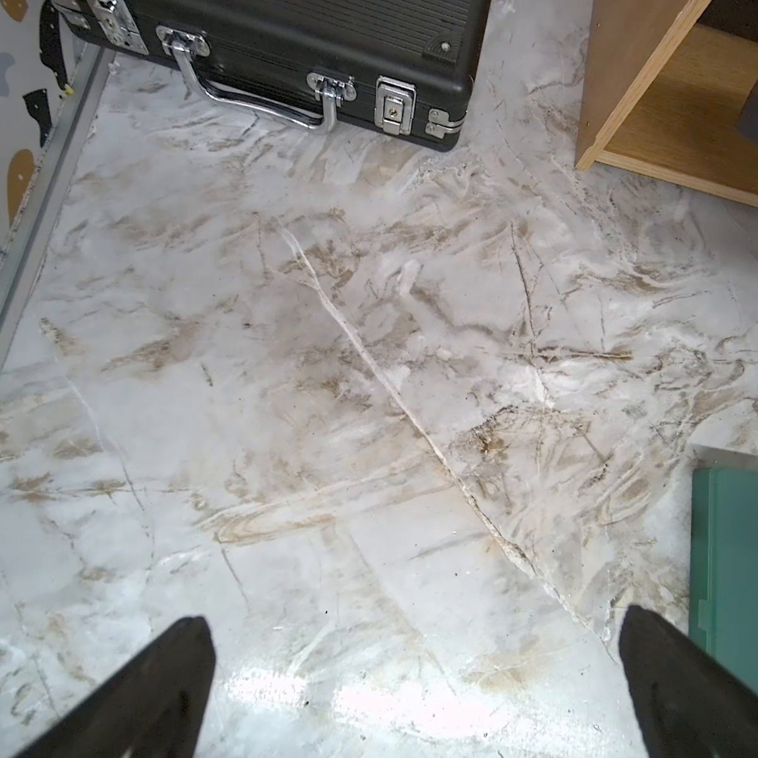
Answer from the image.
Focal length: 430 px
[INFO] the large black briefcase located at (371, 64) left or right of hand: left
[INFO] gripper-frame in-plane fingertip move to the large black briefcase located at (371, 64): left by 1.2 in / up by 5.6 in
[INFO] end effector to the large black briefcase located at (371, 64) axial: 11.0 in
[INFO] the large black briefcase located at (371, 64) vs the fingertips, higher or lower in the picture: higher
